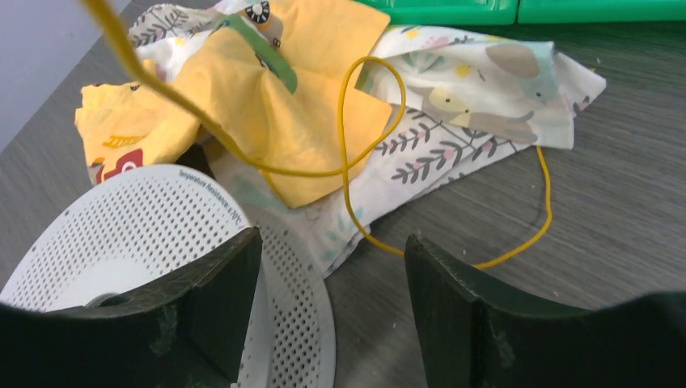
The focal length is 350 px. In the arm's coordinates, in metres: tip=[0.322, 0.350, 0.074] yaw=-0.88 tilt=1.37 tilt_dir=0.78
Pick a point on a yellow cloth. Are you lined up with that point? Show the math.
Yellow cloth: pixel (275, 111)
Spot straight below the gripper: (370, 274)
Gap right in the picture: about -0.032 m
Gap up in the picture: about 0.077 m
Picture right, in the arm's axes = (cos(yaw), sin(yaw)) = (cos(-0.88), sin(-0.88)) = (0.637, -0.771)
Picture up, in the arm's axes = (-sin(yaw), cos(yaw)) = (0.771, 0.637)
Move = gap right * picture right + gap up * picture up = -0.032 * (0.637, -0.771) + 0.077 * (0.771, 0.637) = (0.039, 0.074) m
Target = tip + move = (0.322, 0.350) + (0.039, 0.074) = (0.361, 0.424) m
Length of the move = sqrt(0.039^2 + 0.074^2) = 0.084 m
Lined up (within 0.02 m)? 0.084 >= 0.02, so no
